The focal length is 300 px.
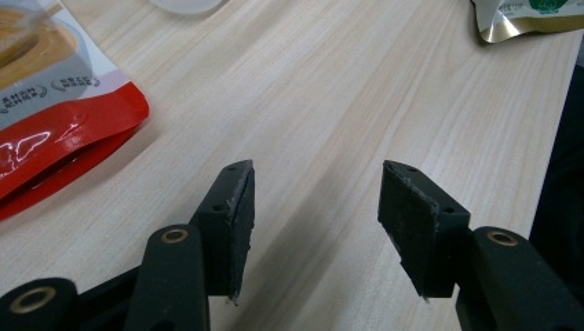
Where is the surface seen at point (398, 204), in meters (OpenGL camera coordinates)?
(0.031, -0.011, -0.086)

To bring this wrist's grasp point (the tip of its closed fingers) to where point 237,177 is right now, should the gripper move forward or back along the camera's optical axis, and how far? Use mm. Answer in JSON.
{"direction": "back", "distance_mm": 29}

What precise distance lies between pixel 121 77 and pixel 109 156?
35 mm

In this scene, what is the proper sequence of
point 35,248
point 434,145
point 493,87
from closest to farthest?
1. point 35,248
2. point 434,145
3. point 493,87

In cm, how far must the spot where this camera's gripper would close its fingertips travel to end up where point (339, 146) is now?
3.8

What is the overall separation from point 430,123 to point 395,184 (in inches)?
3.48

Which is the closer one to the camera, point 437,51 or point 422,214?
point 422,214

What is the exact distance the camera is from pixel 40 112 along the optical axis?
0.11 m

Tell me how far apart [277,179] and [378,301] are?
65 millimetres

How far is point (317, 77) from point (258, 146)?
0.05 metres

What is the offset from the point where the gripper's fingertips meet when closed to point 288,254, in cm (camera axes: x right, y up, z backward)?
(-1.1, -2.9, -0.9)

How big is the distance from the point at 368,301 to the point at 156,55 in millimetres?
149

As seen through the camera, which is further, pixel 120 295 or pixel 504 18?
pixel 504 18

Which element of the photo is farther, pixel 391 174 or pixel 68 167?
pixel 68 167

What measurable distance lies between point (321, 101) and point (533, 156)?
119 mm

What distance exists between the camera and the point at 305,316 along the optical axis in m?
0.12

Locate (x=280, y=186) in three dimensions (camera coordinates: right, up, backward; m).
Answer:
(-0.005, -0.009, -0.133)

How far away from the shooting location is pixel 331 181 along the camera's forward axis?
0.14m

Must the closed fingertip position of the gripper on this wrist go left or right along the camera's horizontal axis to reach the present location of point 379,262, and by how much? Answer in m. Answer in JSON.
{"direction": "right", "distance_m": 0.028}

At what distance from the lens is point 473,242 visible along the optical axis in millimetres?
65

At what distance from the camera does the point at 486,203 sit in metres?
0.14

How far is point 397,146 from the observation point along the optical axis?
0.15 meters

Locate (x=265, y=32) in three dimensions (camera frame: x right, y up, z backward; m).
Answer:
(-0.015, 0.073, -0.164)

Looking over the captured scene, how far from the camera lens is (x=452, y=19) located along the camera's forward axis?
0.629 feet

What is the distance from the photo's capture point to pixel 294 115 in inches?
5.80

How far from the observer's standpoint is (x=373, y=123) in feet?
0.50

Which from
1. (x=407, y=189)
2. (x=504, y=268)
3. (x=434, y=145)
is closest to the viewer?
(x=504, y=268)
